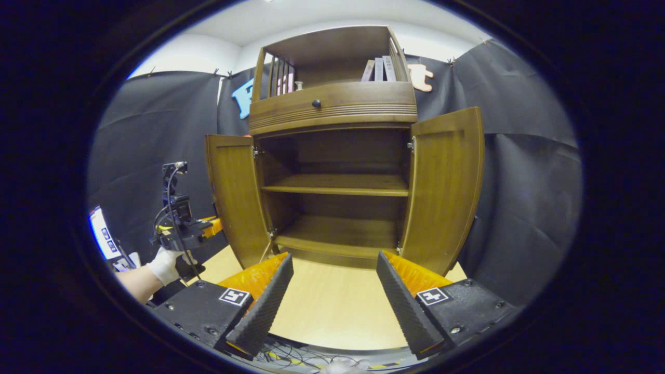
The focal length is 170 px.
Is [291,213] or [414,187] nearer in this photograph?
[414,187]

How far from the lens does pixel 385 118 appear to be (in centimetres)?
41.2

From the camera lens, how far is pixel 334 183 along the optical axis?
2.124 feet

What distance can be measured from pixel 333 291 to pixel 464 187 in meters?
0.557

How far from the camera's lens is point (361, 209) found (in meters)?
0.923

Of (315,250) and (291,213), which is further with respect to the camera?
(291,213)

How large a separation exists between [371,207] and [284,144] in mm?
609

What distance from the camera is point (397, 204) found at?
33.51 inches

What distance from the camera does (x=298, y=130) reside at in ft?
1.624

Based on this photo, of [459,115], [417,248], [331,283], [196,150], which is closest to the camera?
[459,115]

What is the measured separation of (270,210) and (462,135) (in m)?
0.726

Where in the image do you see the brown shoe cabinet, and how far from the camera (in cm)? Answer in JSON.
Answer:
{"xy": [332, 109], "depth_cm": 44.1}

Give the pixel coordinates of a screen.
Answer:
[104, 234]

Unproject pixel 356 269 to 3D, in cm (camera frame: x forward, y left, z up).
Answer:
(61.6, -9.4, -37.3)

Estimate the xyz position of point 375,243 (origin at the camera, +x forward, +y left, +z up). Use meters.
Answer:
(0.662, -0.182, -0.256)

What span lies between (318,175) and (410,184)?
0.480 meters

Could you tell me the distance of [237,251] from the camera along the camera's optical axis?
462 millimetres

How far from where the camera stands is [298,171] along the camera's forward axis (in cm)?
96.6

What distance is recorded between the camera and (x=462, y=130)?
0.169 meters
